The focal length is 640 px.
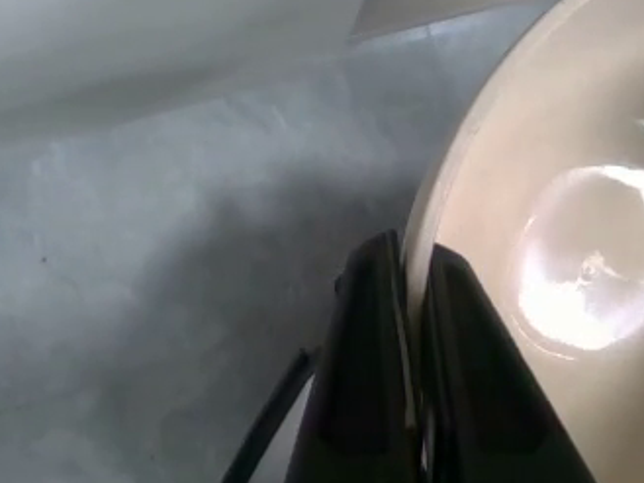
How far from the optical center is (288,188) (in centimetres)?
65.2

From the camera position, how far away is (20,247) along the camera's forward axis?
0.628 metres

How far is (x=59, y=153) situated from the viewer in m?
0.628

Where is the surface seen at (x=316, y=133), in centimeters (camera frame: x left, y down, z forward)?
(0.5, -10.7, 65.2)

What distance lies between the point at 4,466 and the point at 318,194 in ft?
1.361

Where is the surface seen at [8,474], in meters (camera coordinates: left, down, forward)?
(0.313, 0.234, 0.641)

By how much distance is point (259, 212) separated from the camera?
25.60 inches

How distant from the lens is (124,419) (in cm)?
64.9

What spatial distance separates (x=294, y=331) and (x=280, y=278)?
5.7 cm

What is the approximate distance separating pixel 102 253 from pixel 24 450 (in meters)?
0.215

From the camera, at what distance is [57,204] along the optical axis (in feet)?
2.064

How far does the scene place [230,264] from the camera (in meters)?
0.650

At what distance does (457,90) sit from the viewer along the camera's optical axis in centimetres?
66.7

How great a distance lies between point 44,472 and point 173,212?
0.965ft

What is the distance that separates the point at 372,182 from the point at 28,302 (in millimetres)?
357

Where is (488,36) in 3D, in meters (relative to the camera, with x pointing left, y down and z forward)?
(-0.172, -0.210, 0.665)

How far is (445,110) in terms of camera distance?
2.185ft

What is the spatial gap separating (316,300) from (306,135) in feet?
0.545
